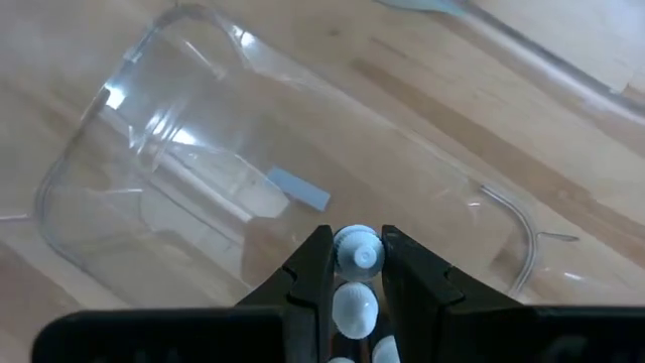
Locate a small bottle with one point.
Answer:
(357, 250)

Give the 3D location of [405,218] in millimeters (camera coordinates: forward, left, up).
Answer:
(160, -38, -17)

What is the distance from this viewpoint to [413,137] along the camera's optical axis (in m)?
0.161

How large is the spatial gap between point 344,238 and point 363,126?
0.252ft

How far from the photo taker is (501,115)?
0.159 m

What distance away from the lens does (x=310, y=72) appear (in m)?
0.166

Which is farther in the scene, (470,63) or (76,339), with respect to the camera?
(470,63)

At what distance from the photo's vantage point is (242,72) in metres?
0.168

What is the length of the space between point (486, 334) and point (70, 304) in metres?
0.201

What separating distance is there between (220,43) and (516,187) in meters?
0.166

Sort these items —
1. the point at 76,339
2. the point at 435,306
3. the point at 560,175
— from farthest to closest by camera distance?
1. the point at 560,175
2. the point at 435,306
3. the point at 76,339

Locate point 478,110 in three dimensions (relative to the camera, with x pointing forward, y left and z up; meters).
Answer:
(0.160, -0.073, 0.036)

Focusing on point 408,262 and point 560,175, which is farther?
point 560,175

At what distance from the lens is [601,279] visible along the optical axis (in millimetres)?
153

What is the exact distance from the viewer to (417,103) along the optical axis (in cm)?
16.2

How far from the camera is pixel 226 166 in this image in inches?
6.52

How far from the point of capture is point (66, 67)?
17.4cm

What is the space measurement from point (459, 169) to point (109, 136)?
0.590 feet
